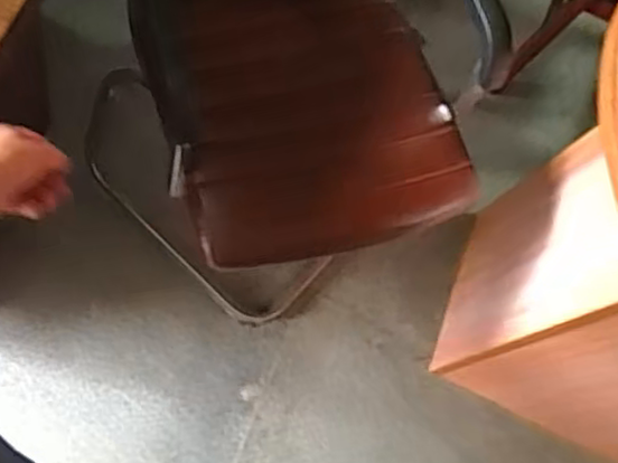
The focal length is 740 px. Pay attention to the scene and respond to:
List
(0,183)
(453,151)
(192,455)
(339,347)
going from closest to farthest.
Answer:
(0,183), (453,151), (192,455), (339,347)

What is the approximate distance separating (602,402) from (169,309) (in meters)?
0.792

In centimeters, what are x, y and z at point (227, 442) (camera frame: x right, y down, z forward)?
(-16.2, 40.5, 141.8)

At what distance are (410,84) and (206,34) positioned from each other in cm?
34.3

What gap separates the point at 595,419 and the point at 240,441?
2.107ft

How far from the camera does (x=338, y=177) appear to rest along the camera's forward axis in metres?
1.175

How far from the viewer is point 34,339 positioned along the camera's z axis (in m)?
1.374

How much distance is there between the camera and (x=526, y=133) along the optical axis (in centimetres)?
183.2

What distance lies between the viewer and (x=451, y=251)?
5.352 feet

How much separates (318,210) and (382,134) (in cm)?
16.9

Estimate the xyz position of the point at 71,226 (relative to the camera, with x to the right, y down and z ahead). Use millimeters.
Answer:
(-518, -11, 1532)

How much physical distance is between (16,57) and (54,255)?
1.419 feet

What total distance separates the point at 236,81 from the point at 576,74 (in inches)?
41.11

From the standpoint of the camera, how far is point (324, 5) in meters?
1.293

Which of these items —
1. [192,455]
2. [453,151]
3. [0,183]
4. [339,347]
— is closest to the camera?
[0,183]

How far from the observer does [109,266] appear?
153.0cm

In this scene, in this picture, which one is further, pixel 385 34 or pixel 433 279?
pixel 433 279

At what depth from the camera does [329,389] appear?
5.061 ft

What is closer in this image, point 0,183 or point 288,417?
point 0,183

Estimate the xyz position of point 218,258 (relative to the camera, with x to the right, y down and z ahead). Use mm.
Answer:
(-141, 41, 1113)

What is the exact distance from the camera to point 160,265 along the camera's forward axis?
153.6 centimetres

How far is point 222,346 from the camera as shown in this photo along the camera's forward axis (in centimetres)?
147.2

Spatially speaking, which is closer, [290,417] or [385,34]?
[385,34]
